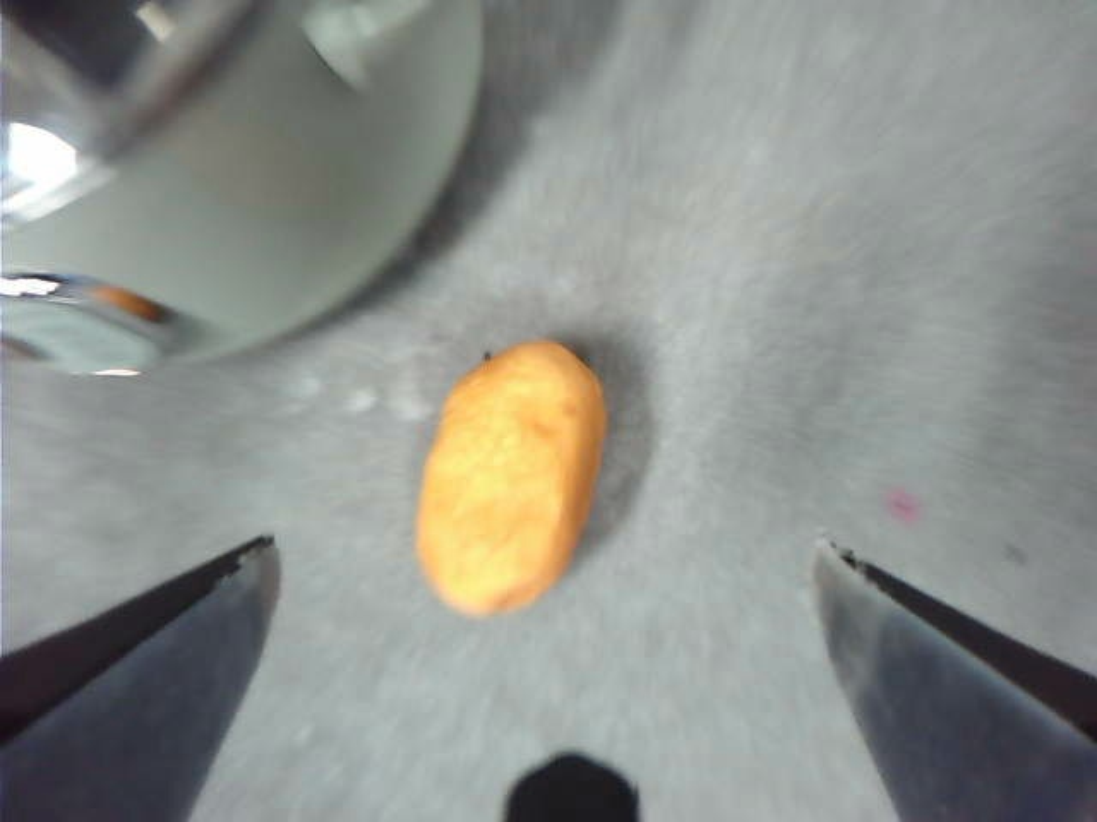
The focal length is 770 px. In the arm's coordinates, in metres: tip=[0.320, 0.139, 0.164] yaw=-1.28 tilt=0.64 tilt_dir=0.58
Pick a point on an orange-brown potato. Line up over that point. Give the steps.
Orange-brown potato: pixel (516, 454)
Spot straight below the gripper: (641, 578)
Offset right in the image ≈ -0.034 m
Offset up in the image ≈ 0.036 m
Image right, in the arm's axes = (cos(yaw), sin(yaw)) = (cos(-1.28), sin(-1.28)) = (0.287, -0.958)
Image up, in the arm's axes = (-sin(yaw), cos(yaw)) = (0.958, 0.287)
Move = offset right × image right + offset up × image up = -0.034 × (0.287, -0.958) + 0.036 × (0.958, 0.287) = (0.025, 0.043) m
Goal = tip + move = (0.320, 0.139) + (0.025, 0.043) = (0.345, 0.182) m
Length of the move = √(0.025² + 0.043²) = 0.050 m
Lined up to begin with (within 0.02 m)? 0.050 ≥ 0.02, so no
